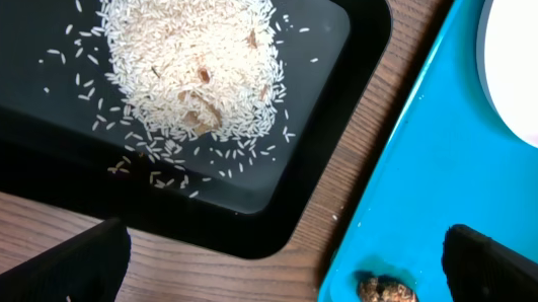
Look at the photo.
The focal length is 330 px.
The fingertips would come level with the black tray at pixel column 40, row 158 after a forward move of 4.1 inches.
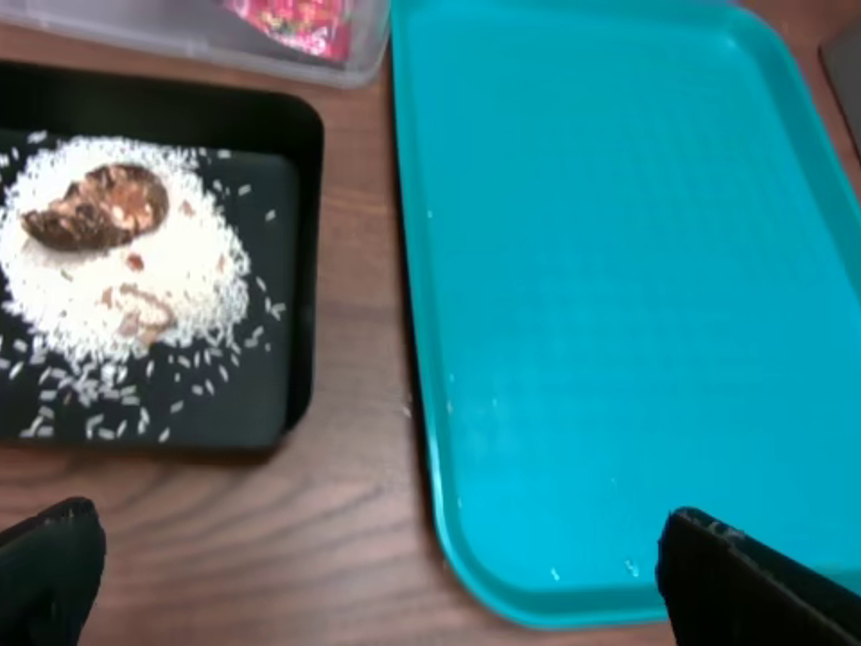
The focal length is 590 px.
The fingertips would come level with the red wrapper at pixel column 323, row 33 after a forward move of 12.2 inches.
